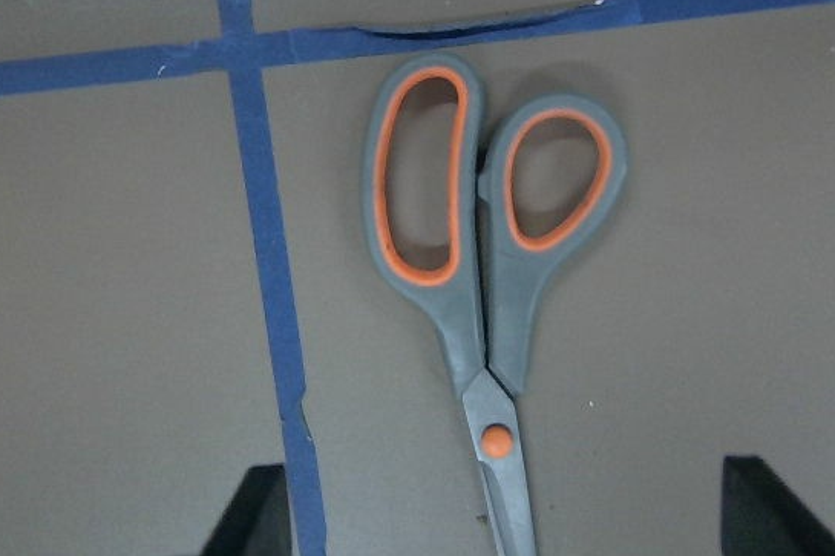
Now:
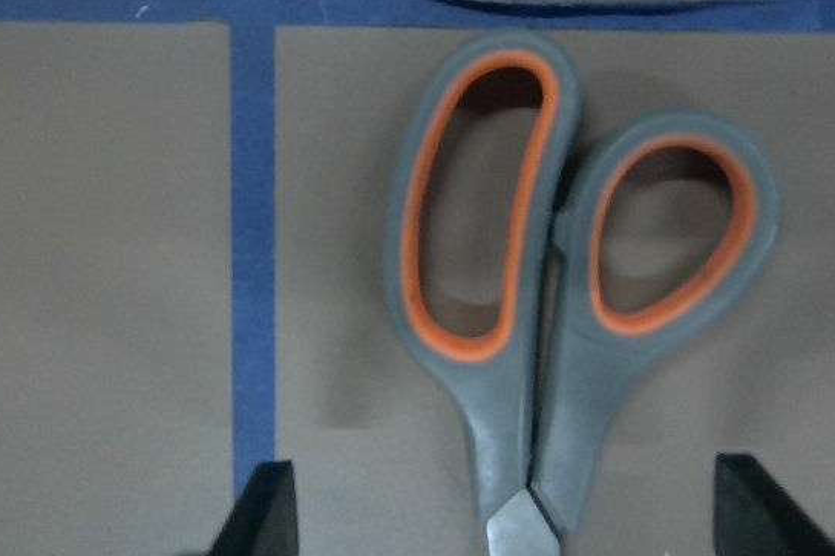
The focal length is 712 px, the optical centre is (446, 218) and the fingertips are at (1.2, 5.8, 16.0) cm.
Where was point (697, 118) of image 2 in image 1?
[564, 97]
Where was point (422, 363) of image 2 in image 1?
[400, 293]
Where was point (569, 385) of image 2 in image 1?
[504, 291]
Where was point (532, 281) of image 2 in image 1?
[469, 224]
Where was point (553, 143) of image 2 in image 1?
[469, 127]
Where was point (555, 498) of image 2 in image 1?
[506, 371]
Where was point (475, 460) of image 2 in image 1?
[447, 354]
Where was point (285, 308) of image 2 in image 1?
[297, 268]
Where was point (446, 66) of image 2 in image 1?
[388, 82]
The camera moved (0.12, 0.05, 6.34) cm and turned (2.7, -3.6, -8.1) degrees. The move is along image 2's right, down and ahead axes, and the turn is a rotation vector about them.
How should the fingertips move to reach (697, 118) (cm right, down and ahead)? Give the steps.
Same point in image 1: (564, 97)
Lens distortion: small
Without the rotation = (564, 97) rotated by (-2.7, 3.6, 8.1) degrees = (623, 151)
Shift in x = 623 - 697 = -74 px
Pixels from centre = 623 - 446 = 177 px
Depth = (focal length × move right - pixels from centre × move ahead) / shift = (712 × 0.12 - 177 × 6.34) / (-74) = (85.44 - 1122.18) / (-74) = -1036.74 / (-74) = 14.0 cm
Right of the camera = (x - centre x) × depth / focal length = (697 - 446) × 14.0 / 712 = 4.9 cm
Down from the camera = (y - centre y) × depth / focal length = (118 - 218) × 14.0 / 712 = -2.0 cm
Offset = (right, down, depth) - fingertips = (4.9, -2.0, 14.0) - (1.2, 5.8, 16.0) = (3.7, -7.8, -2.0) cm
Between the fingers? no
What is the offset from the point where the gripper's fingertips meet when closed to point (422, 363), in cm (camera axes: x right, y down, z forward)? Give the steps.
Same point in image 1: (400, 293)
Lens distortion: small
Without the rotation = (400, 293) rotated by (-2.7, 3.6, 8.1) degrees = (432, 323)
Shift in y = 323 - 363 = -40 px
Pixels from centre = 323 - 218 = 105 px
Depth = (focal length × move down - pixels from centre × move ahead) / shift = (712 × 0.05 - 105 × 6.34) / (-40) = (35.6 - 665.7) / (-40) = -630.1 / (-40) = 15.8 cm
Right of the camera = (x - centre x) × depth / focal length = (422 - 446) × 15.8 / 712 = -0.5 cm
Down from the camera = (y - centre y) × depth / focal length = (363 - 218) × 15.8 / 712 = 3.2 cm
Offset = (right, down, depth) - fingertips = (-0.5, 3.2, 15.8) - (1.2, 5.8, 16.0) = (-1.7, -2.6, -0.2) cm
Between the fingers? no
